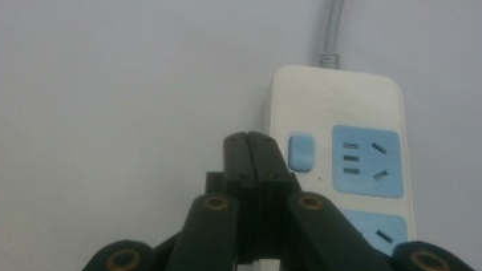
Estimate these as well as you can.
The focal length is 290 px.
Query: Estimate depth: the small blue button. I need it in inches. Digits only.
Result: 5.6
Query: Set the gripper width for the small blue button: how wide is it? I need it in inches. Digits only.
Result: 0.5
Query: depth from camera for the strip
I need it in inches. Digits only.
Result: 6.0
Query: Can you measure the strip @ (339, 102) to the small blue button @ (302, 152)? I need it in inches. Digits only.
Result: 1.4
